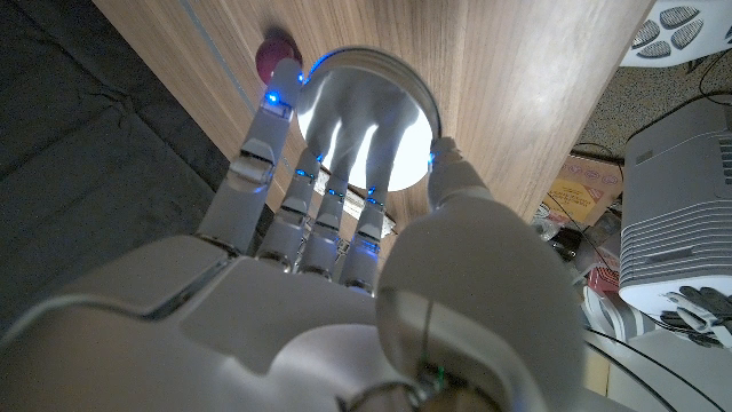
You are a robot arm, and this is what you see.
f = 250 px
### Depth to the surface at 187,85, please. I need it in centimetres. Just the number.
50.9

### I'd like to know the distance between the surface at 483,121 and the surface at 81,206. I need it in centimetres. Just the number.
83.5

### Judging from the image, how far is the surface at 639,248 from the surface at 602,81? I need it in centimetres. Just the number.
106.2

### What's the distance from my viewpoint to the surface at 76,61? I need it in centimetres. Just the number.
49.5

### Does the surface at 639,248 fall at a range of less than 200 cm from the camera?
Yep

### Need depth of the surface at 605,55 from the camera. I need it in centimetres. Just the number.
18.1

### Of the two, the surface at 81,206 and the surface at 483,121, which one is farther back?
surface at 81,206

